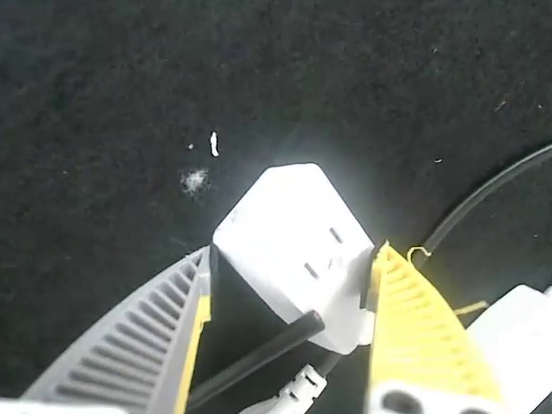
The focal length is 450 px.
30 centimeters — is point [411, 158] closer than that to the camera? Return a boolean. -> True
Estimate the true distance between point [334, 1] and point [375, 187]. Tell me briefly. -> It comes to 5.3 centimeters.
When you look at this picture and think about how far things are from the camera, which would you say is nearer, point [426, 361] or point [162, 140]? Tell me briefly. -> That's point [426, 361].
